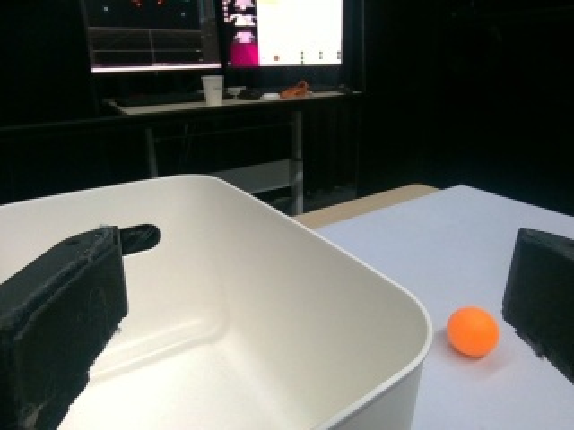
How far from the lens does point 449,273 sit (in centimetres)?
47.0

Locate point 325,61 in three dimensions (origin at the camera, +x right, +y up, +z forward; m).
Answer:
(0.203, 0.809, 2.055)

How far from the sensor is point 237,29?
1.80m

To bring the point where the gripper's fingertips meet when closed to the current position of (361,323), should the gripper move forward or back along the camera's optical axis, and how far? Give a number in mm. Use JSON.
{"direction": "forward", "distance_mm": 84}

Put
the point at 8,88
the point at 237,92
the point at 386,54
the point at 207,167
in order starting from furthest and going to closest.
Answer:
the point at 207,167 → the point at 237,92 → the point at 386,54 → the point at 8,88

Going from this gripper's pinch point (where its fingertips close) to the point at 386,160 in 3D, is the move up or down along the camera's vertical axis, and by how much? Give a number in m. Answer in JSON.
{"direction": "up", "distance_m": 0.228}

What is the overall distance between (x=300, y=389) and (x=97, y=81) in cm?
182.7

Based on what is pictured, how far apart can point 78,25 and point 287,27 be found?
95.1cm

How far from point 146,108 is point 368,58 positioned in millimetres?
948

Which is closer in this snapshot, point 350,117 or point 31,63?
point 31,63

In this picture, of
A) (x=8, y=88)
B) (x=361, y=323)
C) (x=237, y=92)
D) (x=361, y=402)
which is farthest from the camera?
(x=237, y=92)

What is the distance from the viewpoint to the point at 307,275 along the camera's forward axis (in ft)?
0.77

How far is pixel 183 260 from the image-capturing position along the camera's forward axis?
0.35m

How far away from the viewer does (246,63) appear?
186.4cm

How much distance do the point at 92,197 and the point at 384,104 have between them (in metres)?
1.44

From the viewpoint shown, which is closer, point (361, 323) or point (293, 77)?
point (361, 323)

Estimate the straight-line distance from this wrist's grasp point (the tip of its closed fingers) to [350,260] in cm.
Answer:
8.7

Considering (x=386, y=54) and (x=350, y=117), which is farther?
(x=350, y=117)

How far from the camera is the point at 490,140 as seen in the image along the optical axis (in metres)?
1.11

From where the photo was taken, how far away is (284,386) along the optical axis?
0.943ft

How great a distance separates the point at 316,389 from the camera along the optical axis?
25.3 cm

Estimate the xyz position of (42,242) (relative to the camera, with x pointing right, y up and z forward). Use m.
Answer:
(-0.186, -0.021, 0.290)

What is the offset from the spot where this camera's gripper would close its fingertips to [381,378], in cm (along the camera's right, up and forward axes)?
(3.9, -7.3, 7.8)

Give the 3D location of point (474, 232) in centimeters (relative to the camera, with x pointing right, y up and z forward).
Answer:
(27.4, -2.5, 57.2)

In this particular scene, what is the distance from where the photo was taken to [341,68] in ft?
7.10

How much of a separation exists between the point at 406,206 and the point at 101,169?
1.25 metres

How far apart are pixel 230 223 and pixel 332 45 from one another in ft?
6.46
